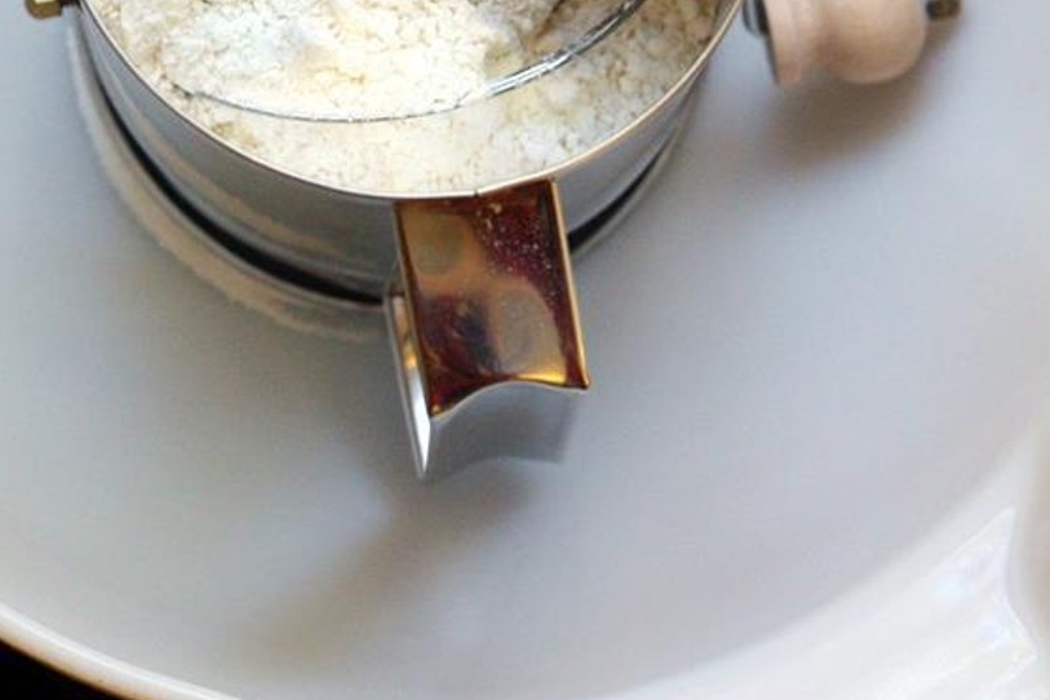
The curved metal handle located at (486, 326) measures 0.03 m across.
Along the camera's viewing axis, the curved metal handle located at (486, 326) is 0.42 m out.
